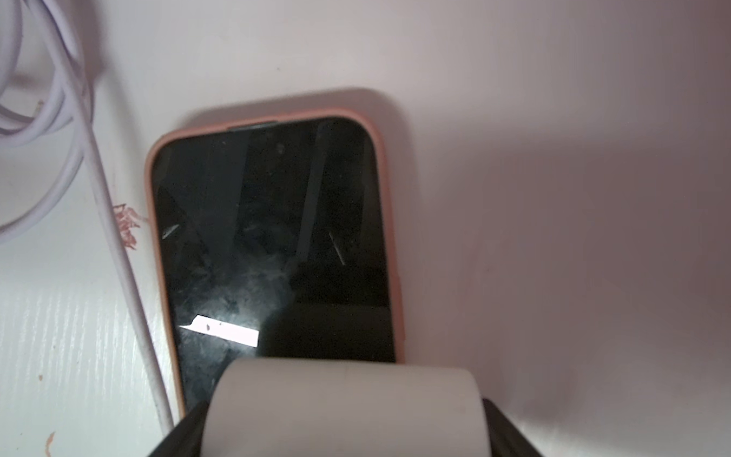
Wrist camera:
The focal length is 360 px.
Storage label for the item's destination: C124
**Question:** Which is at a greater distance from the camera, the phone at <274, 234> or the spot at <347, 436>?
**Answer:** The phone, by depth.

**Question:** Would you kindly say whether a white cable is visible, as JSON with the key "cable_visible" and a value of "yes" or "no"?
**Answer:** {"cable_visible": "yes"}

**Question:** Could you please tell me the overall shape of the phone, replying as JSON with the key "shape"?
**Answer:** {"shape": "rectangle with rounded corners"}

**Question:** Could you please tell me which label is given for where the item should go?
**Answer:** The item should go to the place labelled C124.

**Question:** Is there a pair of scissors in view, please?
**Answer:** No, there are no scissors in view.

